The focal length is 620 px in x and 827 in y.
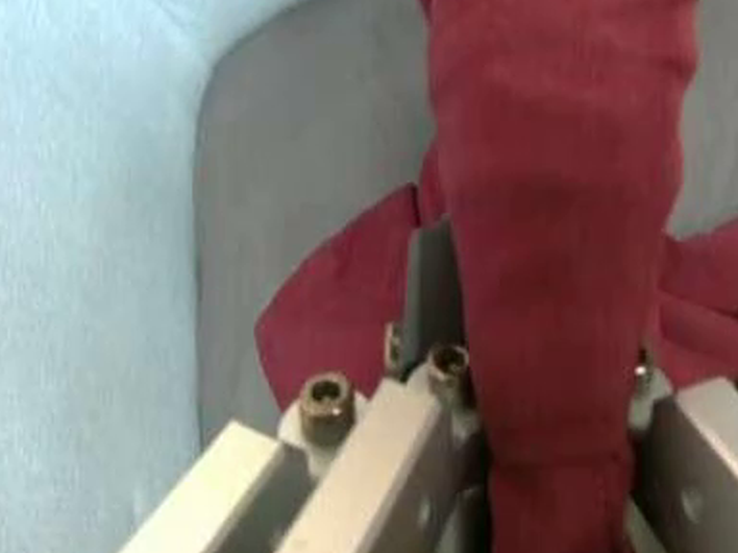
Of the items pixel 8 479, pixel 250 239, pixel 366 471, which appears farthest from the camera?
pixel 250 239

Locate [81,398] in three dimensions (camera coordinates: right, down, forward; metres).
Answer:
(-0.197, 0.062, 0.458)

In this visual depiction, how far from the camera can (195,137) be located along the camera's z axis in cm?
64.8

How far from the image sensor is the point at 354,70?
57.3 centimetres

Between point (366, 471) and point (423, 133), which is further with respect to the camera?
point (423, 133)

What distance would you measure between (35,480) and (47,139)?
0.178m

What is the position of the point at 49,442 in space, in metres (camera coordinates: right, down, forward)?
(-0.203, 0.079, 0.427)

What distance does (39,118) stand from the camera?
1.510 feet

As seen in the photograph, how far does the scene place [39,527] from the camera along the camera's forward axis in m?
0.413

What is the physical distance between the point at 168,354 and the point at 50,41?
0.676 ft

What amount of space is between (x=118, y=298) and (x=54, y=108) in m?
0.116

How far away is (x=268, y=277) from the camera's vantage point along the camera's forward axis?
0.568 metres

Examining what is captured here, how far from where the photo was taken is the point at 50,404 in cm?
43.3

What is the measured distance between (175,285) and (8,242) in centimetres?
16.8

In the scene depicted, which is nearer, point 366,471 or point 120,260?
point 366,471

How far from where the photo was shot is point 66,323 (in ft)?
1.501

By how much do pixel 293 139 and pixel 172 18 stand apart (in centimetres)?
15.5

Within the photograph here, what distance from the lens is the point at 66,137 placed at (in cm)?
48.1

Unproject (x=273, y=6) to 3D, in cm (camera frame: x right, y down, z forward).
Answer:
(-9.4, -20.4, 62.6)

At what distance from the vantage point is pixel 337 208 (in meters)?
0.551

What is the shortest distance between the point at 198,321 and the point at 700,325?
0.426m

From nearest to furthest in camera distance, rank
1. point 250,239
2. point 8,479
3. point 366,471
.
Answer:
1. point 366,471
2. point 8,479
3. point 250,239

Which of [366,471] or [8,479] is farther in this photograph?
[8,479]
